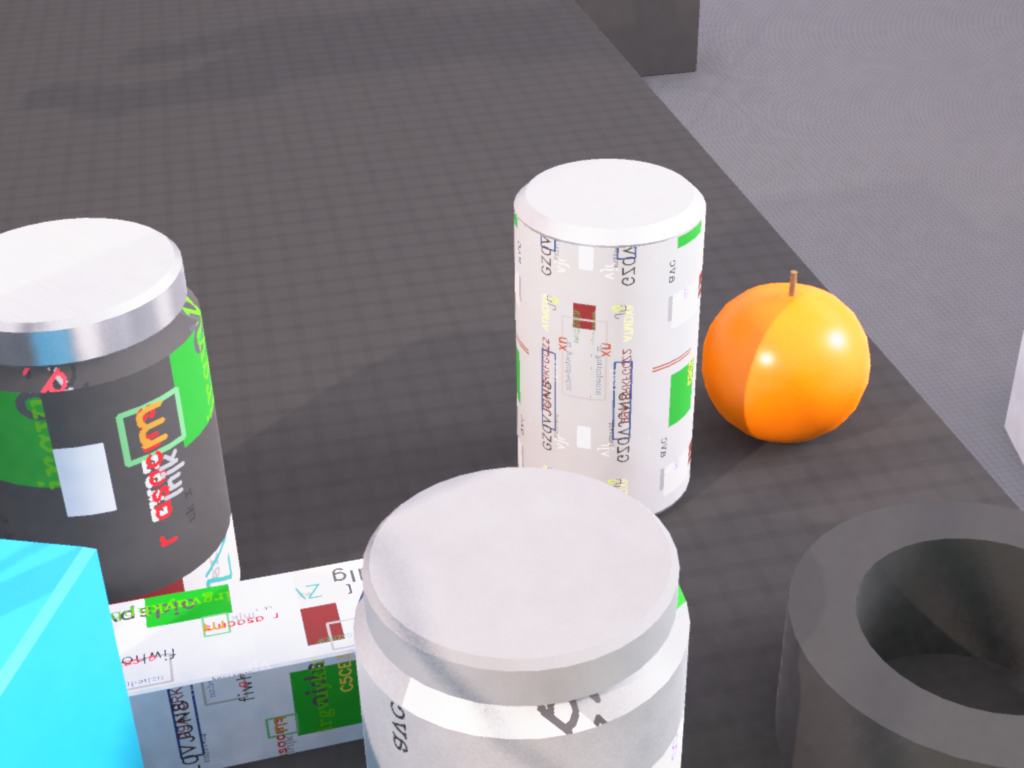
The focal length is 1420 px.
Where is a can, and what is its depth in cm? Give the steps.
Location: (609, 324)
Opposite edges: (516, 329), (697, 340)
Size in pixels = √((697 − 516)² + (340 − 329)²) = 181 px
Physical size ≈ 6.4 cm
Distance = focal length × physical size / size in pixels = 1420 × 6.4 / 181 = 50.2 cm
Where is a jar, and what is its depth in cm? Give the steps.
Location: (521, 628)
Opposite edges: (354, 617), (688, 617)
Size in pixels = 688 − 354 = 334 px
Physical size ≈ 8.6 cm
Distance = focal length × physical size / size in pixels = 1420 × 8.6 / 334 = 36.6 cm
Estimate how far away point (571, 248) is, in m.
0.466
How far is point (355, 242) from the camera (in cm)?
73.4
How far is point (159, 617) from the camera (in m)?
0.433
